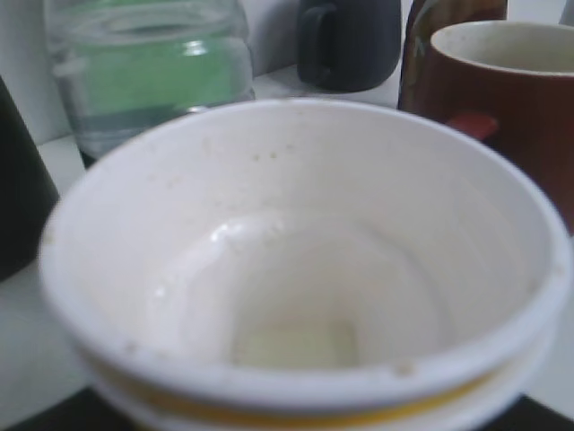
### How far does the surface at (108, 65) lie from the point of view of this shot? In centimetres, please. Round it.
Looks like 12 centimetres.

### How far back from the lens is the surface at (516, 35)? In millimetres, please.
212 millimetres or so.

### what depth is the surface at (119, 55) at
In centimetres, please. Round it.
About 12 centimetres.

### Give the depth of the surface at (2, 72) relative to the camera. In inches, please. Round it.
Roughly 11 inches.

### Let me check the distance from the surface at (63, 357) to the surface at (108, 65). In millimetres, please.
Around 109 millimetres, point to point.

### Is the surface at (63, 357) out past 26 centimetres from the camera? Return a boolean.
False

